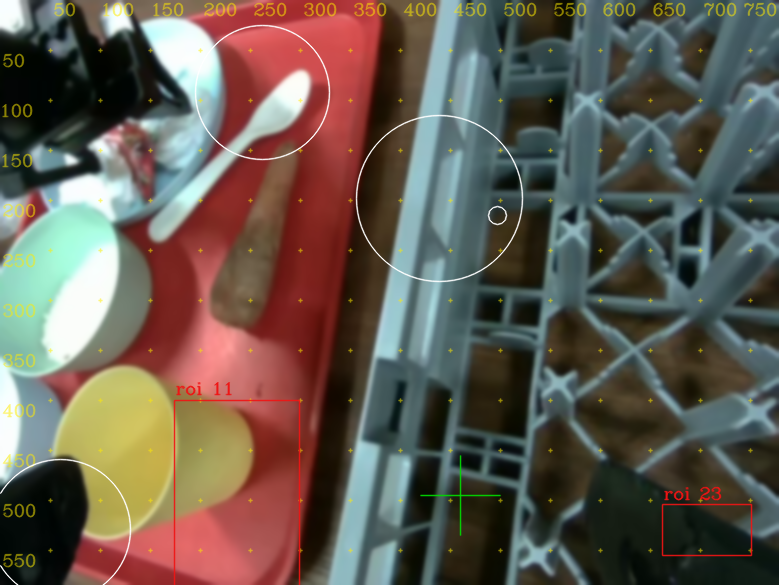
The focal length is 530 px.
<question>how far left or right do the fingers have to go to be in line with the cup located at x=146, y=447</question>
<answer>left by 0.107 meters</answer>
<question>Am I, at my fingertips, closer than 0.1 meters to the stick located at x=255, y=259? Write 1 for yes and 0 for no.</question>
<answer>0</answer>
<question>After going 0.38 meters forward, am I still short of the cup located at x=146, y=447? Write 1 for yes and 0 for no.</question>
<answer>0</answer>
